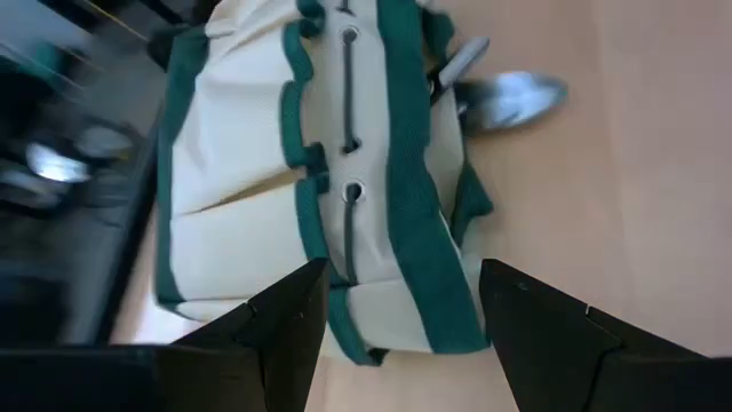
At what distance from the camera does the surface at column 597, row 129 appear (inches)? 6.9 inches.
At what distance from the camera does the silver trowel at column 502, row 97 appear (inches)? 7.6 inches.
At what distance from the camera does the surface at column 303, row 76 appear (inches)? 6.2 inches.
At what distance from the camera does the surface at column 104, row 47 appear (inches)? 138.3 inches.
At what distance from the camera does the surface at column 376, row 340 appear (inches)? 5.7 inches.
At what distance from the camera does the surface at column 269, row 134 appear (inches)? 6.3 inches.
